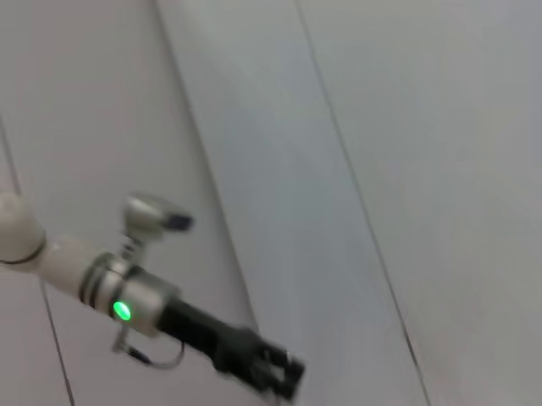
If you measured straight from pixel (404, 107) to pixel (174, 123) with a ruler, what would you get? (Unit: m)
=> 0.569
From where the camera stands, is pixel (404, 107) or pixel (505, 72) closer?
=> pixel (505, 72)
Estimate the distance that separates pixel (505, 72) and pixel (342, 185). (Unit: m)
=> 0.285
How far does pixel (397, 92) lie from the point of view of this shot? (Unit: m)
=> 0.644
Which object has the greater depth, pixel (342, 185) or pixel (518, 274)?
=> pixel (342, 185)
Let me know the depth of pixel (444, 352). (Unit: m)
=> 0.683
Tell me the distance from the viewpoint to pixel (174, 123). (Unit: m)
=> 1.069
